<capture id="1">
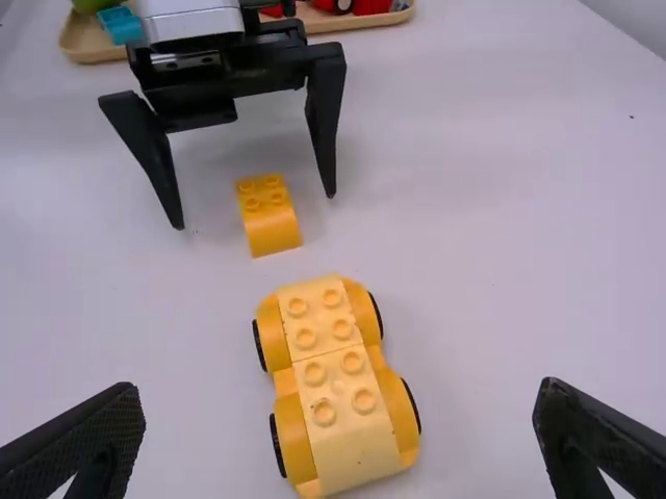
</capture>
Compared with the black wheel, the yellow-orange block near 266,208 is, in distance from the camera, farther.
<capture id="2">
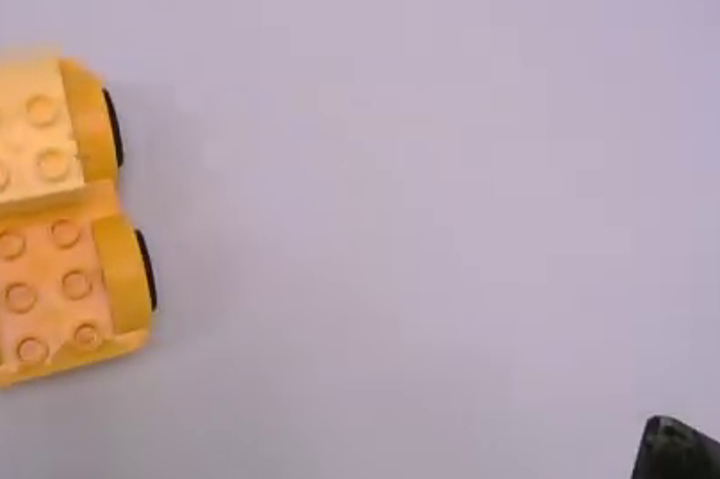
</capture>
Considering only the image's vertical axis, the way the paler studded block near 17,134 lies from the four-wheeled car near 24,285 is up.
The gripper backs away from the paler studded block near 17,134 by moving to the right.
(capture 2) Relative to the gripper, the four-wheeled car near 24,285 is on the left.
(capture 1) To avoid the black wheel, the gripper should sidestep right.
